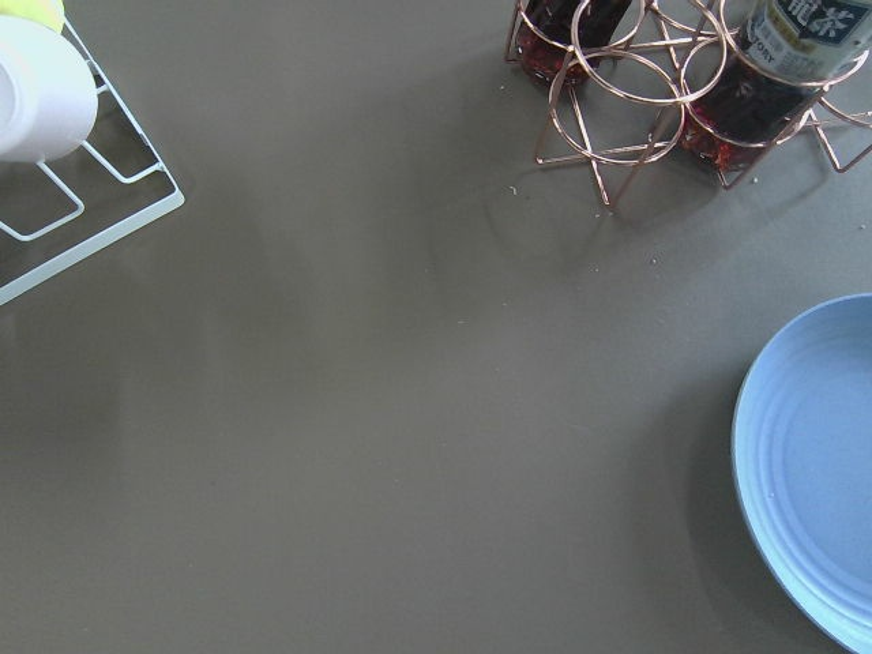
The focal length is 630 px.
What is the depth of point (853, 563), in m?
0.373
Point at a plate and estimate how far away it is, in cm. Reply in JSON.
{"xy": [804, 408], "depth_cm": 40.1}
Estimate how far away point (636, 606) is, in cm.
36.1
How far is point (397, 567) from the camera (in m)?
0.361
